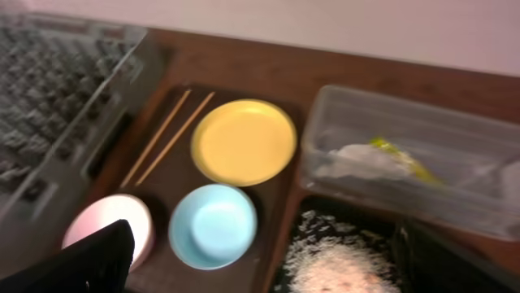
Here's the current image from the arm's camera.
Question: Before I do anything, I need to know how wide the bowl at (212,232) is.
Answer: ~4.9 inches

